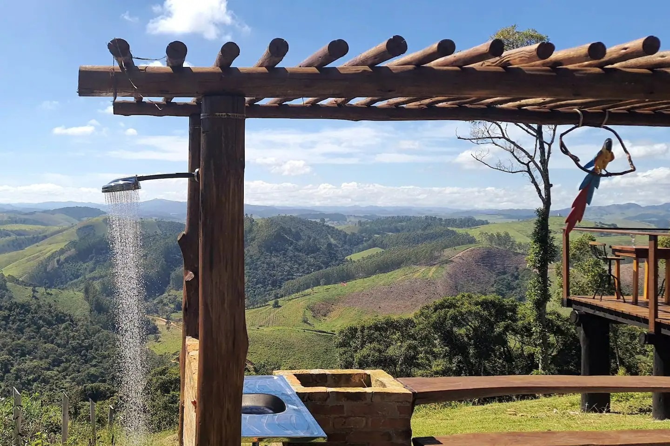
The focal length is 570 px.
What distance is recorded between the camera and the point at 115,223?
3529 millimetres

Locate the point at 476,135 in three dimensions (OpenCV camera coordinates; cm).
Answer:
(358, -223, 1439)

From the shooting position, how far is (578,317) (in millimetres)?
6738

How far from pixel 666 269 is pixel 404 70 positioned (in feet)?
16.2

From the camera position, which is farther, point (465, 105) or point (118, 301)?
point (118, 301)

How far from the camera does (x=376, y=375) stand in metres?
4.27

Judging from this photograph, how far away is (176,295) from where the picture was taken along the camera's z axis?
50750 millimetres

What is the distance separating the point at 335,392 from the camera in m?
3.69

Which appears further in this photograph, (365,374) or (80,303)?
(80,303)

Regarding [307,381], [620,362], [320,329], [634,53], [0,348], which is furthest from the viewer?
[320,329]

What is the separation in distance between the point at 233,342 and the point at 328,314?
4516 centimetres

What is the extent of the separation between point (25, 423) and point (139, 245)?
7.42m

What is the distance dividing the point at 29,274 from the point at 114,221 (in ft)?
207

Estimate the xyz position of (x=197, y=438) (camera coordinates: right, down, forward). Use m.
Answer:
(-0.58, 0.92, 2.42)

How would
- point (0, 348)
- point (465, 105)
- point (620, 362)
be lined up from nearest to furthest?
point (465, 105) → point (620, 362) → point (0, 348)

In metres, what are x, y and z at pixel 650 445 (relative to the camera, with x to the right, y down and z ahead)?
(1.99, 1.40, 3.58)

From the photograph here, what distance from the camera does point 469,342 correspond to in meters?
16.5

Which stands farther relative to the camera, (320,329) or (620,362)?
(320,329)

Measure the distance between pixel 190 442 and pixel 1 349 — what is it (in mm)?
31929

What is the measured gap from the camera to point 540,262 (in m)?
12.8

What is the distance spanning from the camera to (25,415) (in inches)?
442

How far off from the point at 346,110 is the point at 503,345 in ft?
45.4

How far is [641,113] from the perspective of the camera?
3.43 metres
